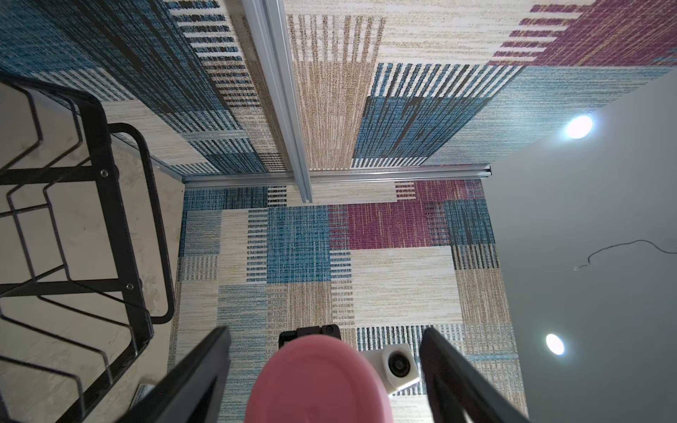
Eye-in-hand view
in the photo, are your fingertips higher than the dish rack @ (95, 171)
No.
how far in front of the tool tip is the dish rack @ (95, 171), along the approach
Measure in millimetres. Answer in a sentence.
Looking down the gripper's axis, the fingertips are behind the dish rack @ (95, 171) by 118 millimetres.
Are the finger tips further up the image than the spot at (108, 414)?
Yes.
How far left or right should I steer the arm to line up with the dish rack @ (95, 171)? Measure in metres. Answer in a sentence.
Lining my fingers up with the dish rack @ (95, 171) takes a sideways move of 0.185 metres left.
